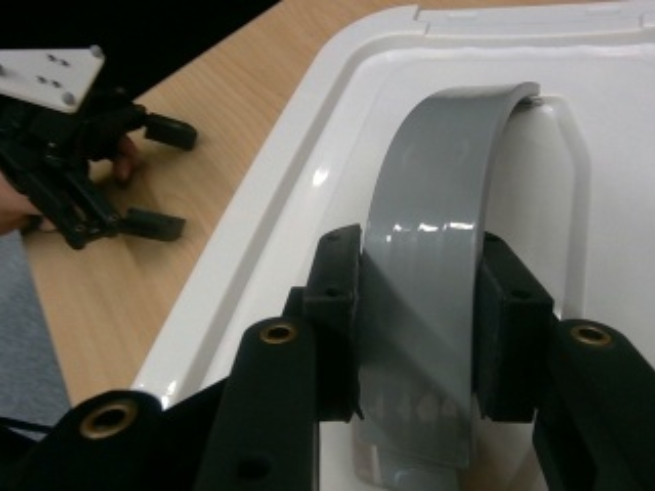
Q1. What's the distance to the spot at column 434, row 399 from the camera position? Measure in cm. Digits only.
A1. 8.9

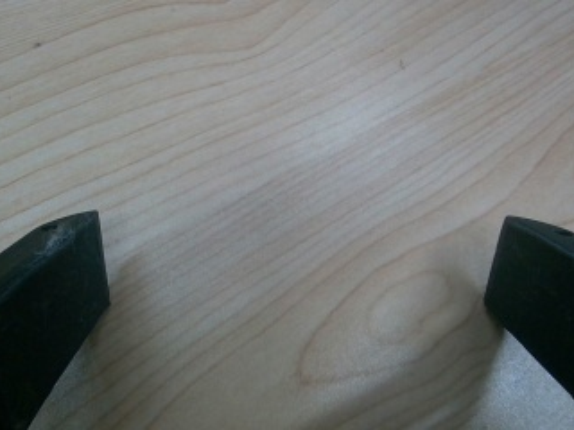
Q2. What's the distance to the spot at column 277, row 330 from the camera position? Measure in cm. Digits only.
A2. 9.4

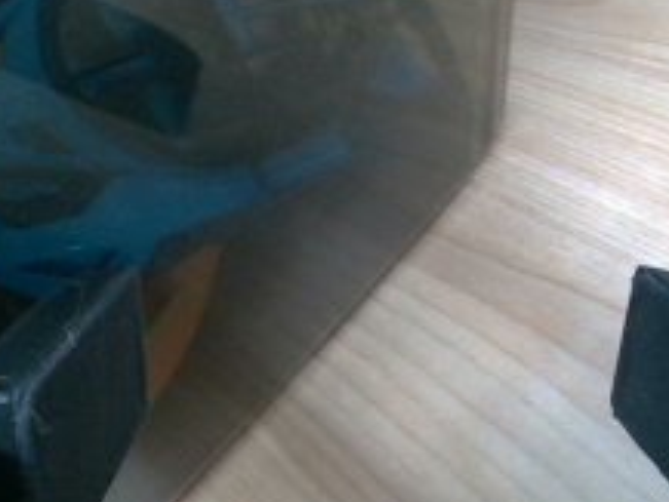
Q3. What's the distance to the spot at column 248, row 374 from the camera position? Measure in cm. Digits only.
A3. 14.8

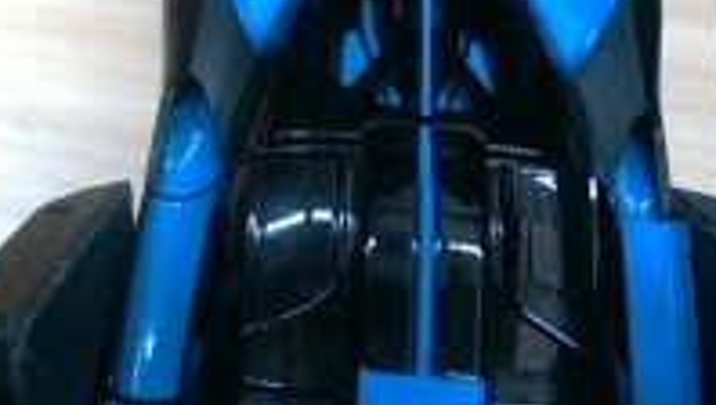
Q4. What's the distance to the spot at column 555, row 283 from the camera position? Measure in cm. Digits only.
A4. 8.1

